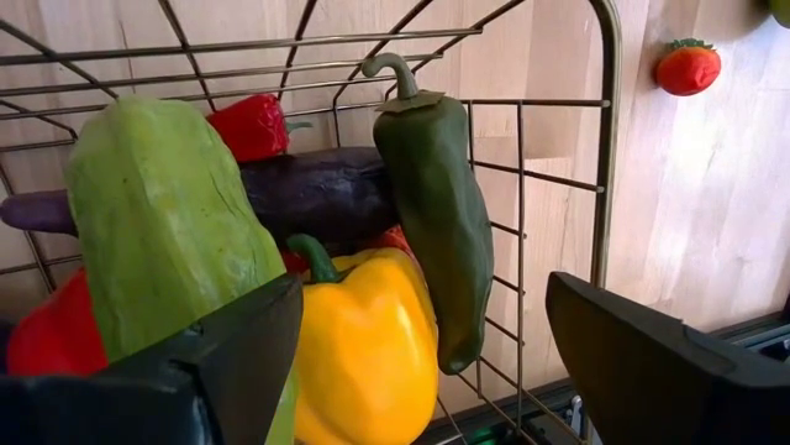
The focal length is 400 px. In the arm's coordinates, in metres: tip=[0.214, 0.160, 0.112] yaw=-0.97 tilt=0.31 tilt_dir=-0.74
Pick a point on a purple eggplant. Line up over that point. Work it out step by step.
Purple eggplant: pixel (319, 192)
Spot straight below the gripper: (363, 213)
Error right in the picture ≈ -0.020 m
Error up in the picture ≈ 0.011 m
Picture right, in the arm's axes = (cos(yaw), sin(yaw)) = (cos(-0.97), sin(-0.97)) = (0.565, -0.825)
Picture up, in the arm's axes = (-sin(yaw), cos(yaw)) = (0.825, 0.565)
Move = error right × picture right + error up × picture up = -0.020 × (0.565, -0.825) + 0.011 × (0.825, 0.565) = (-0.002, 0.023) m
Target = tip + move = (0.214, 0.160) + (-0.002, 0.023) = (0.212, 0.183) m
Length of the move = √((-0.002)² + 0.023²) = 0.023 m
Lined up to begin with (within 0.02 m)? 0.023 ≥ 0.02, so no
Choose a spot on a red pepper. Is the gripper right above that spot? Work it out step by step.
Red pepper: pixel (251, 125)
Spot straight below the gripper: (363, 213)
Error right in the picture ≈ -0.046 m
Error up in the picture ≈ 0.039 m
Picture right, in the arm's axes = (cos(yaw), sin(yaw)) = (cos(-0.97), sin(-0.97)) = (0.565, -0.825)
Picture up, in the arm's axes = (-sin(yaw), cos(yaw)) = (0.825, 0.565)
Move = error right × picture right + error up × picture up = -0.046 × (0.565, -0.825) + 0.039 × (0.825, 0.565) = (0.006, 0.060) m
Target = tip + move = (0.214, 0.160) + (0.006, 0.060) = (0.220, 0.220) m
Length of the move = √(0.006² + 0.060²) = 0.060 m
Lined up (within 0.02 m)? 0.060 ≥ 0.02, so no
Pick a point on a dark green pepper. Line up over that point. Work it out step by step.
Dark green pepper: pixel (421, 127)
Spot straight below the gripper: (363, 213)
Error right in the picture ≈ 0.013 m
Error up in the picture ≈ 0.040 m
Picture right, in the arm's axes = (cos(yaw), sin(yaw)) = (cos(-0.97), sin(-0.97)) = (0.565, -0.825)
Picture up, in the arm's axes = (-sin(yaw), cos(yaw)) = (0.825, 0.565)
Move = error right × picture right + error up × picture up = 0.013 × (0.565, -0.825) + 0.040 × (0.825, 0.565) = (0.040, 0.012) m
Target = tip + move = (0.214, 0.160) + (0.040, 0.012) = (0.254, 0.172) m
Length of the move = √(0.040² + 0.012²) = 0.042 m
Lined up to begin with (within 0.02 m)? 0.042 ≥ 0.02, so no
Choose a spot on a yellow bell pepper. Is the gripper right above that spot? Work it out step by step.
Yellow bell pepper: pixel (365, 350)
Spot straight below the gripper: (363, 213)
Error right in the picture ≈ -0.013 m
Error up in the picture ≈ -0.035 m
Picture right, in the arm's axes = (cos(yaw), sin(yaw)) = (cos(-0.97), sin(-0.97)) = (0.565, -0.825)
Picture up, in the arm's axes = (-sin(yaw), cos(yaw)) = (0.825, 0.565)
Move = error right × picture right + error up × picture up = -0.013 × (0.565, -0.825) + (-0.035) × (0.825, 0.565) = (-0.036, -0.009) m
Target = tip + move = (0.214, 0.160) + (-0.036, -0.009) = (0.178, 0.151) m
Length of the move = √((-0.036)² + (-0.009)²) = 0.037 m
Lined up (within 0.02 m)? 0.037 ≥ 0.02, so no
